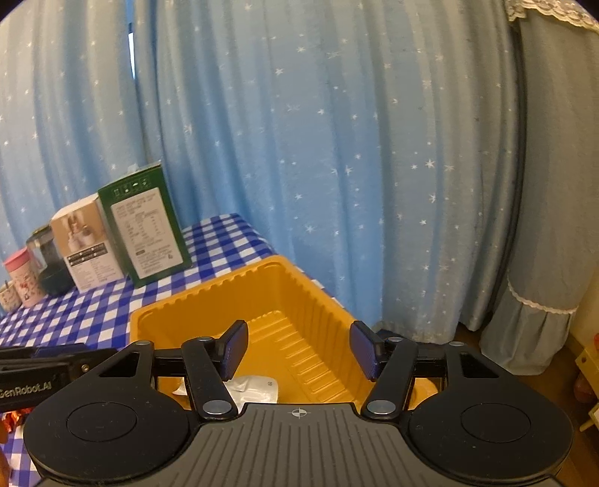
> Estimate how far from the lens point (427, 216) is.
Roughly 33.6 inches
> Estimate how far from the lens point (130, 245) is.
Roughly 17.3 inches
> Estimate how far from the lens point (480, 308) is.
Roughly 41.3 inches
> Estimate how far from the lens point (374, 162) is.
Roughly 32.5 inches
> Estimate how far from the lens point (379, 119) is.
Roughly 29.6 inches
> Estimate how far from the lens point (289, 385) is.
Roughly 10.4 inches
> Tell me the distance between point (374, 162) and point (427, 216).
Roughly 9.8 inches
